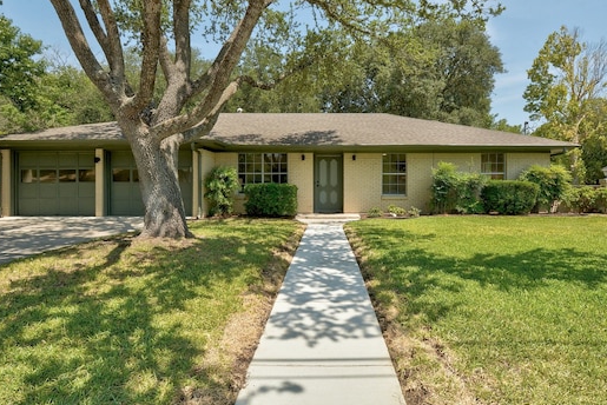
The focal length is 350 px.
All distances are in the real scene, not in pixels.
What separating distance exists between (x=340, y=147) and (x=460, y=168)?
4.85m

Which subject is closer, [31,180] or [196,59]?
[31,180]

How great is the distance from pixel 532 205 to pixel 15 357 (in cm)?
1405

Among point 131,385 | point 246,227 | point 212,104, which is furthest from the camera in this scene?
point 246,227

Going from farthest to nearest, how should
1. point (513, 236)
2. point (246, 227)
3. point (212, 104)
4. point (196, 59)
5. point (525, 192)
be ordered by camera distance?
point (196, 59), point (525, 192), point (246, 227), point (513, 236), point (212, 104)

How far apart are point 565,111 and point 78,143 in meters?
26.0

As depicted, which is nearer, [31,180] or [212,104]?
[212,104]

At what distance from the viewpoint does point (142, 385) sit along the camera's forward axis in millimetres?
2568

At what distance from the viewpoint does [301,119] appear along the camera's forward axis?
16330 mm

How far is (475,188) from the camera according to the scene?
12.3 m

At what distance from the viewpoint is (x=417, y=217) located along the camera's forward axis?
1202 cm

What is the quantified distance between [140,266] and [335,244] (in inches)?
153

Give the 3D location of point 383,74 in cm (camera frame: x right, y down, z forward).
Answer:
(567, -902, 2420)

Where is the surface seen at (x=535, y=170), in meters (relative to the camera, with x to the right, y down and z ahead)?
(8.56, -1.20, 12.51)

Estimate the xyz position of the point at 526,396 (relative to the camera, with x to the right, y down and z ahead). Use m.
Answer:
(1.46, 1.27, 2.30)

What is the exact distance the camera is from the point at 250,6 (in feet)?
19.0

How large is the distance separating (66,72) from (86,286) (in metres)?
31.0

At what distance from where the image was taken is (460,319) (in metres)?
3.53

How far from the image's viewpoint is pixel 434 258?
5958 millimetres

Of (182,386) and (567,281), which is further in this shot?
(567,281)

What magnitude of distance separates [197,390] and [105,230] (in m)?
8.78

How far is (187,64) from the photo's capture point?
774cm

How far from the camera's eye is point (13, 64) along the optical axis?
14015 millimetres
